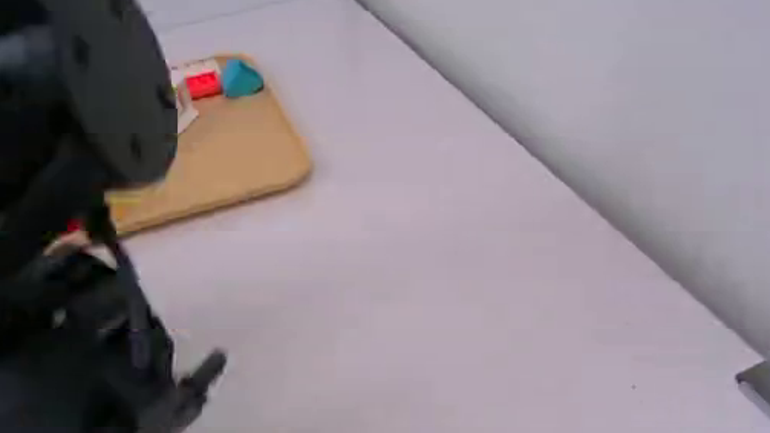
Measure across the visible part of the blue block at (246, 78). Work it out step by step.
Physical size ≈ 4.1 cm
Opposite edges: (222, 78), (262, 78)
Apparent size = 262 − 222 = 40 px
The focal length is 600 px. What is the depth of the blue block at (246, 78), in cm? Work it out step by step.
Distance from the camera = focal length × physical size / apparent size = 600 × 4.1 / 40 = 61.5 cm
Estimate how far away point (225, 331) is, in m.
0.417
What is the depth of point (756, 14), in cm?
33.6
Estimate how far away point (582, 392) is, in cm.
36.8
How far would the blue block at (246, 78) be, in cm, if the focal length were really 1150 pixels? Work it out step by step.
Distance from the camera = focal length × physical size / apparent size = 1150 × 4.1 / 40 = 117.9 cm
